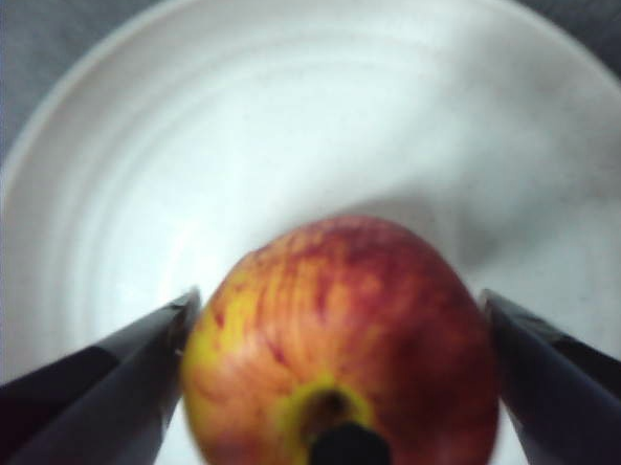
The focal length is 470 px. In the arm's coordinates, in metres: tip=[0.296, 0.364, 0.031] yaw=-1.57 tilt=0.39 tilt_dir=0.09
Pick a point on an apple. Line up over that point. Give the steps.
Apple: at (345, 340)
Going straight down, the gripper lands at: (341, 303)
Offset right in the image ≈ 0.002 m
Offset up in the image ≈ 0.003 m
Image right, in the arm's axes = (cos(yaw), sin(yaw)) = (cos(-1.57), sin(-1.57)) = (0.001, -1.000)
Image up, in the arm's axes = (-sin(yaw), cos(yaw)) = (1.000, 0.001)
Move = offset right * image right + offset up * image up = 0.002 * (0.001, -1.000) + 0.003 * (1.000, 0.001) = (0.003, -0.002) m
Goal = tip + move = (0.296, 0.364) + (0.003, -0.002) = (0.299, 0.362) m
Distance to move = sqrt(0.003^2 + (-0.002)^2) = 0.004 m
Lined up before the move (within 0.02 m)? 0.004 < 0.02, so yes
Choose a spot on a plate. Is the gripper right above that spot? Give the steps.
Plate: at (156, 120)
Going straight down, the gripper lands at: (341, 303)
Offset right in the image ≈ -0.054 m
Offset up in the image ≈ 0.052 m
Image right, in the arm's axes = (cos(yaw), sin(yaw)) = (cos(-1.57), sin(-1.57)) = (0.001, -1.000)
Image up, in the arm's axes = (-sin(yaw), cos(yaw)) = (1.000, 0.001)
Move = offset right * image right + offset up * image up = -0.054 * (0.001, -1.000) + 0.052 * (1.000, 0.001) = (0.052, 0.054) m
Goal = tip + move = (0.296, 0.364) + (0.052, 0.054) = (0.348, 0.418) m
Distance to move = sqrt(0.052^2 + 0.054^2) = 0.075 m
Lined up (within 0.02 m)? 0.075 >= 0.02, so no
